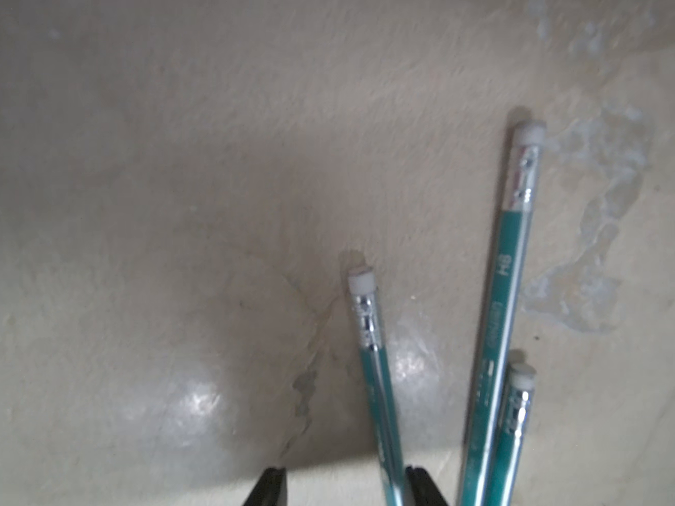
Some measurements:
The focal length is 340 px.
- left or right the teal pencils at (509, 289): Right.
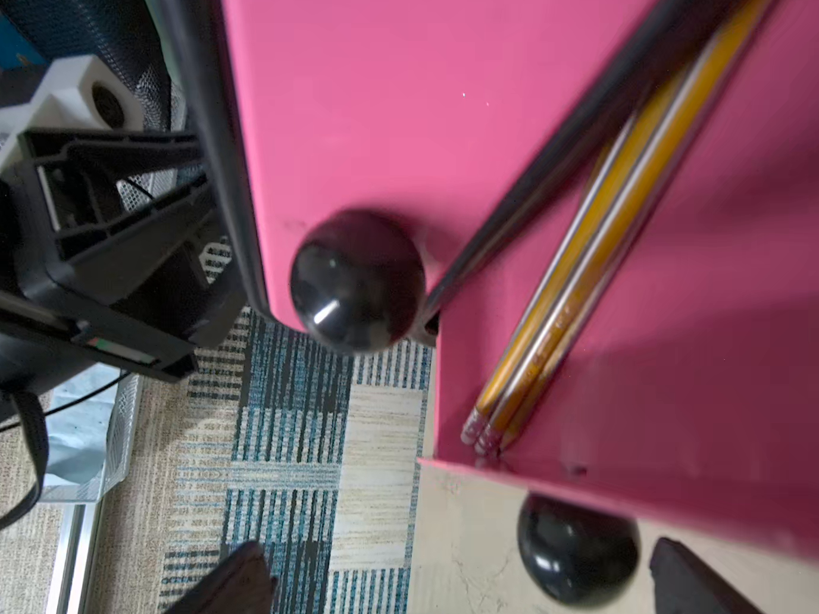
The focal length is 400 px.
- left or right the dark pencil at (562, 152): Right.
